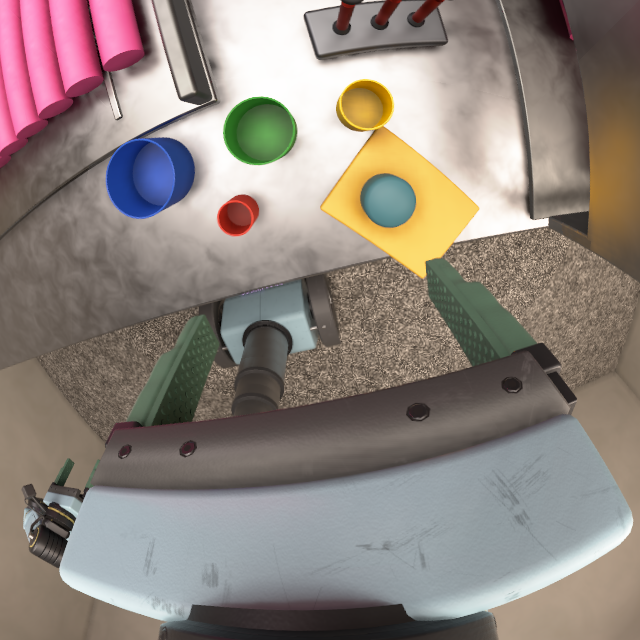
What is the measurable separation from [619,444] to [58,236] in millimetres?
3128

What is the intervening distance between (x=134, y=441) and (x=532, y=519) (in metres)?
0.087

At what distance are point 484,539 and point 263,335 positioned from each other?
3.566ft

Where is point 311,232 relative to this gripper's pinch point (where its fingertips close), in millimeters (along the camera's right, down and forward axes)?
(-13, -149, 397)

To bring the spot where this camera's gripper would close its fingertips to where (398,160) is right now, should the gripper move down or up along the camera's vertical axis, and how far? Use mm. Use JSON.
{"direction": "up", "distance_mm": 256}

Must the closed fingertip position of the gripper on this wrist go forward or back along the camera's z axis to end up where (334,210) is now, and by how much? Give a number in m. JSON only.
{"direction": "forward", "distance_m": 0.359}

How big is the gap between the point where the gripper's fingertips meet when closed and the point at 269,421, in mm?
92

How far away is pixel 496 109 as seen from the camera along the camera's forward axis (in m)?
0.420

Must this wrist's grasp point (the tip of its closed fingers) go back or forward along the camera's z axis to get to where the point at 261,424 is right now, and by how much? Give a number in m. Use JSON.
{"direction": "back", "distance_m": 0.087}

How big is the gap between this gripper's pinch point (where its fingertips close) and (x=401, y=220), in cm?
37.6

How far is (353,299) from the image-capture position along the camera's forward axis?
1532 millimetres

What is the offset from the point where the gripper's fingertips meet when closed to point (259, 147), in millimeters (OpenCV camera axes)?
(-98, -278, 311)

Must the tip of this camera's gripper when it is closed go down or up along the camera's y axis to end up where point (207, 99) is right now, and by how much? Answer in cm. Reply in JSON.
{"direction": "up", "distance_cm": 31.4}

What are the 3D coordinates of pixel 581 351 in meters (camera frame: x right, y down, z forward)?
(1.955, 0.235, 1.790)

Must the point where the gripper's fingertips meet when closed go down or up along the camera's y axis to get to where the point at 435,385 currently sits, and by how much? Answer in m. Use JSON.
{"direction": "down", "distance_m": 0.021}

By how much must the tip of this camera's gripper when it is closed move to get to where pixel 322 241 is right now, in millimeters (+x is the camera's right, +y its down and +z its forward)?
(7, -134, 407)

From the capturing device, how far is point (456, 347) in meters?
1.710

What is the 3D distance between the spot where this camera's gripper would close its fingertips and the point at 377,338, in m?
1.541

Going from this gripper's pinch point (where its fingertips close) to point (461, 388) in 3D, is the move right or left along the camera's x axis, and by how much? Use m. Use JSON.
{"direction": "right", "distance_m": 0.031}

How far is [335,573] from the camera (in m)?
0.035
